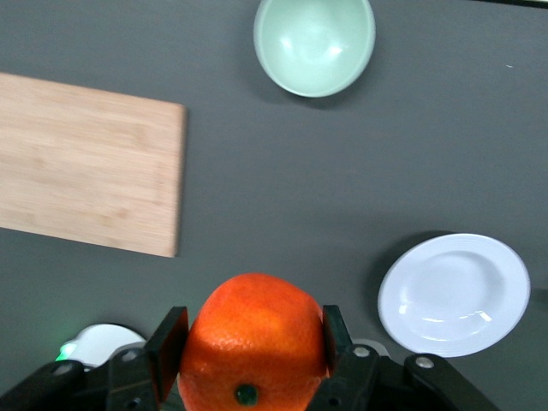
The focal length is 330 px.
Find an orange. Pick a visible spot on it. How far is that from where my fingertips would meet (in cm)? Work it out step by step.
Where the fingertips would meet: at (255, 334), depth ~ 16.4 cm
Orange: at (253, 339), depth ~ 12.7 cm
Ahead = object depth - fingertip depth = 12.7 - 16.4 = -3.7 cm
Right of the fingertips ~ 0.2 cm
Down from the fingertips ~ -1.2 cm
Distance = sqrt(ahead**2 + right**2 + down**2) = sqrt((-3.7)**2 + 0.2**2 + (-1.2)**2) = 3.9 cm
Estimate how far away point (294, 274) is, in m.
0.54
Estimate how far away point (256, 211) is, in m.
0.51
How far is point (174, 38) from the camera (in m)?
0.44
